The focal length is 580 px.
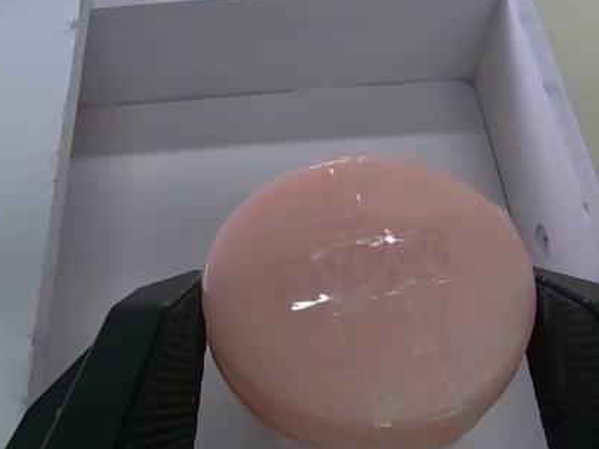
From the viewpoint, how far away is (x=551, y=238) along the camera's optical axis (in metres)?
0.133

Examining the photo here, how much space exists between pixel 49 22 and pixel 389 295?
0.331 feet

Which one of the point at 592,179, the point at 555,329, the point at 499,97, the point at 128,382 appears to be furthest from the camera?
the point at 499,97

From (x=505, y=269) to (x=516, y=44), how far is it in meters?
0.076

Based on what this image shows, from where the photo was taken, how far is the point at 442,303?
90 mm

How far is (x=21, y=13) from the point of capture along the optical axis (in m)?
0.135

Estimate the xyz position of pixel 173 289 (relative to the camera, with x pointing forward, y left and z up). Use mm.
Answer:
(93, 20, -10)

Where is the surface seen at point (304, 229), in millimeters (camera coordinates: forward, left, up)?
(98, -1, -1)

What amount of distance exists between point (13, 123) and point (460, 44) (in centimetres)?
11.8

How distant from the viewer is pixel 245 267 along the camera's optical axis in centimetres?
9.5

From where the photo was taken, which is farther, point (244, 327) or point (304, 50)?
point (304, 50)

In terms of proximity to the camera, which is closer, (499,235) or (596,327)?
(596,327)

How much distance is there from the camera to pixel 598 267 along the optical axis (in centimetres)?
10.8

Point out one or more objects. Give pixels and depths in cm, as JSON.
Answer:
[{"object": "pink sponge", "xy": [369, 303], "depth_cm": 9.1}]

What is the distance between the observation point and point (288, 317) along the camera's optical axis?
0.295 feet

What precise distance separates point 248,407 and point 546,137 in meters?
0.091

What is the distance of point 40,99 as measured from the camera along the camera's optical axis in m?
0.123

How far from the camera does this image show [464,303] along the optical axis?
9.0 cm
